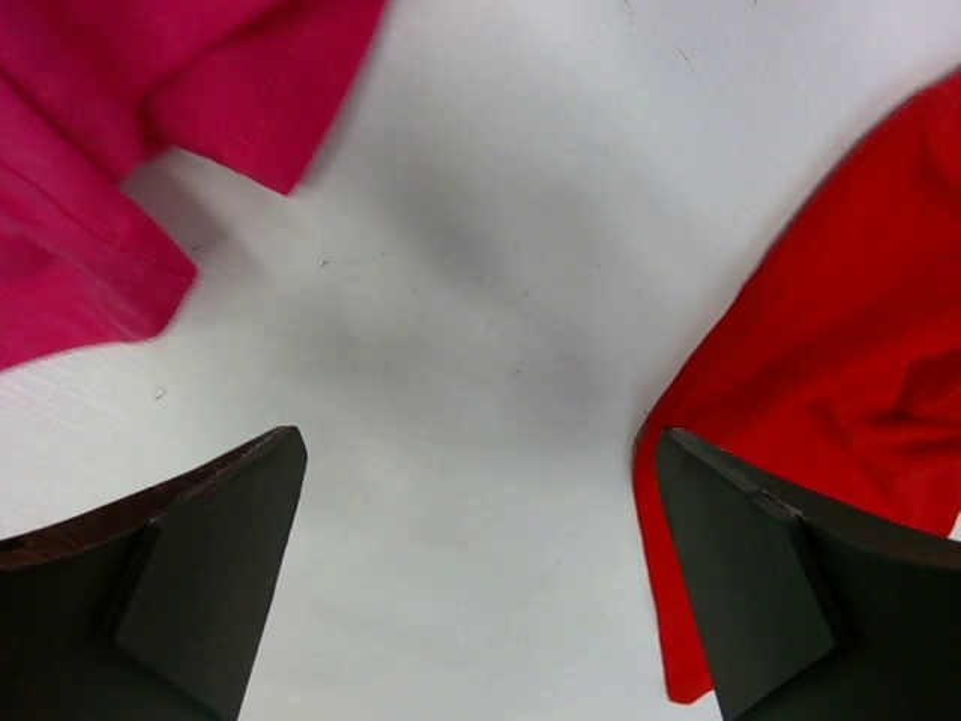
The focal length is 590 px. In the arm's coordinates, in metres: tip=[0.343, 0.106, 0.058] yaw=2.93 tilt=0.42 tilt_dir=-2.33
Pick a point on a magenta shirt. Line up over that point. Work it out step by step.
Magenta shirt: at (90, 152)
Where the gripper would land: (439, 342)
Error right in the picture ~ -0.084 m
Error up in the picture ~ 0.066 m
Picture right, in the arm's axes = (cos(yaw), sin(yaw)) = (cos(2.93), sin(2.93)) = (-0.978, 0.210)
Picture up, in the arm's axes = (-sin(yaw), cos(yaw)) = (-0.210, -0.978)
Move = error right * picture right + error up * picture up = -0.084 * (-0.978, 0.210) + 0.066 * (-0.210, -0.978) = (0.068, -0.082) m
New position = tip + move = (0.343, 0.106) + (0.068, -0.082) = (0.411, 0.024) m
Distance to move = sqrt(0.068**2 + (-0.082)**2) = 0.107 m
Already lined up (within 0.02 m)? 0.107 >= 0.02, so no
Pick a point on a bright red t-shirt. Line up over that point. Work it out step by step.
Bright red t-shirt: at (843, 376)
Where the gripper would land: (439, 342)
Error right in the picture ~ 0.132 m
Error up in the picture ~ -0.013 m
Picture right, in the arm's axes = (cos(yaw), sin(yaw)) = (cos(2.93), sin(2.93)) = (-0.978, 0.210)
Picture up, in the arm's axes = (-sin(yaw), cos(yaw)) = (-0.210, -0.978)
Move = error right * picture right + error up * picture up = 0.132 * (-0.978, 0.210) + (-0.013) * (-0.210, -0.978) = (-0.126, 0.040) m
New position = tip + move = (0.343, 0.106) + (-0.126, 0.040) = (0.217, 0.146) m
Distance to move = sqrt((-0.126)**2 + 0.040**2) = 0.132 m
Already lined up (within 0.02 m)? 0.132 >= 0.02, so no
